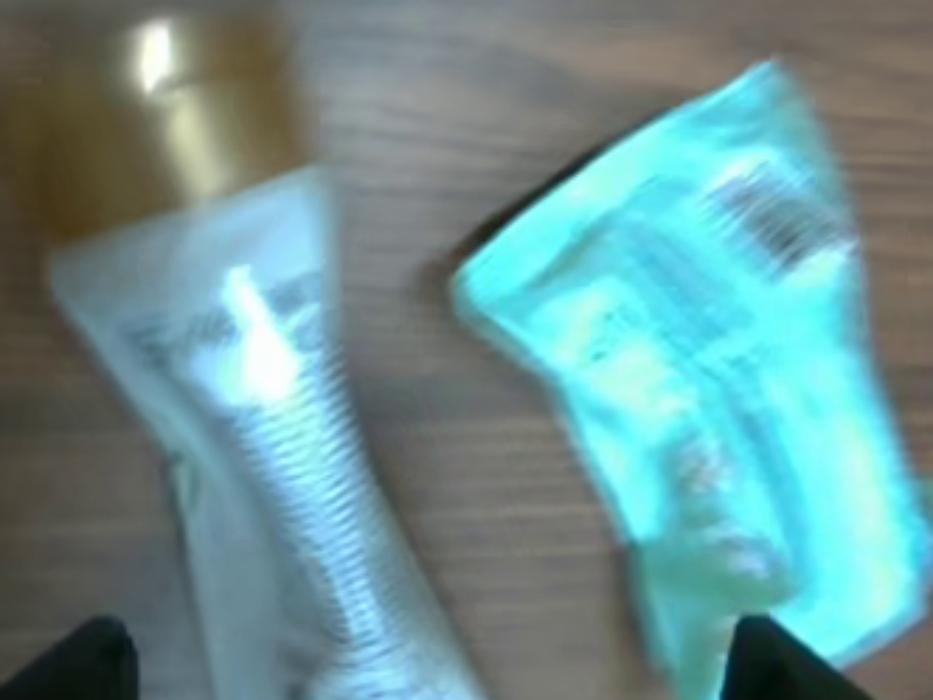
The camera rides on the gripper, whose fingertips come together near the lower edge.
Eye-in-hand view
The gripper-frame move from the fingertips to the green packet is 0.05 metres right, 0.00 metres up and 0.10 metres forward.
